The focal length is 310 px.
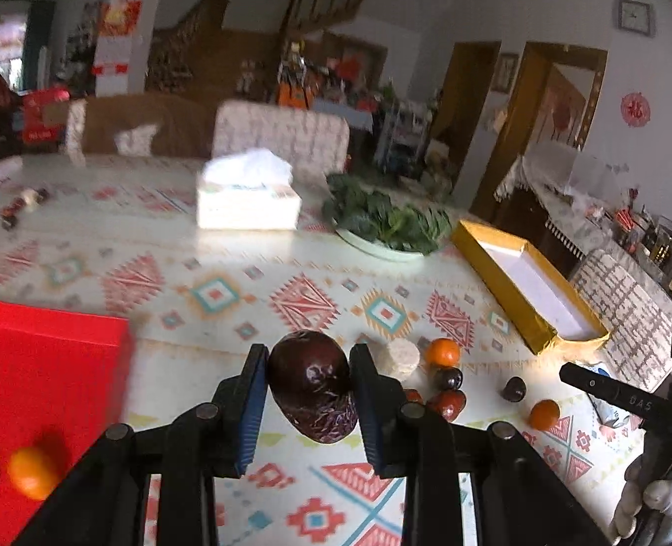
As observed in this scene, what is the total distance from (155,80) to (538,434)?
376.7cm

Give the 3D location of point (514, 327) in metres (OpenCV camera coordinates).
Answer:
(0.261, 0.077, 0.383)

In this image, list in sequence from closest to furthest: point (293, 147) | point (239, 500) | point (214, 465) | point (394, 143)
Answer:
point (214, 465) → point (239, 500) → point (293, 147) → point (394, 143)

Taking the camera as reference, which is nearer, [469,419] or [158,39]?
[469,419]

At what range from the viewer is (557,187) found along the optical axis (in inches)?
47.64

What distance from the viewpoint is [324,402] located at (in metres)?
0.105

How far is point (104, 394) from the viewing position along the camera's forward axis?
16.1 centimetres

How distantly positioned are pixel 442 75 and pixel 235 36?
271.5 centimetres

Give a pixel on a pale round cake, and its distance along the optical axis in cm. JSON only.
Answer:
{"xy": [402, 358], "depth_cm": 24.3}

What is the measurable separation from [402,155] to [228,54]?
8.423 feet

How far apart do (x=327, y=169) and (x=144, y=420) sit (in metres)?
0.866

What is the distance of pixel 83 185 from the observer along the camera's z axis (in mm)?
393

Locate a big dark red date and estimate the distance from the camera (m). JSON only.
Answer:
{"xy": [312, 393], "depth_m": 0.103}

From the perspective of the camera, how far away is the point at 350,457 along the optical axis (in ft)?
0.622

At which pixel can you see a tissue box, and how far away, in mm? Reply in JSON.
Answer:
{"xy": [247, 199], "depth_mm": 371}

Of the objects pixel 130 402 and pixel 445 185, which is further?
pixel 445 185

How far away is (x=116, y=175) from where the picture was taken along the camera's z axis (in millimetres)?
448

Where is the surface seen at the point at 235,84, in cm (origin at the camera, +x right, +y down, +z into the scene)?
(-110.5, -218.0, 289.5)

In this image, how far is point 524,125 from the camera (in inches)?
86.30

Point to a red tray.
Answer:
(14, 385)

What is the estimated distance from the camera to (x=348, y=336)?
0.291 m
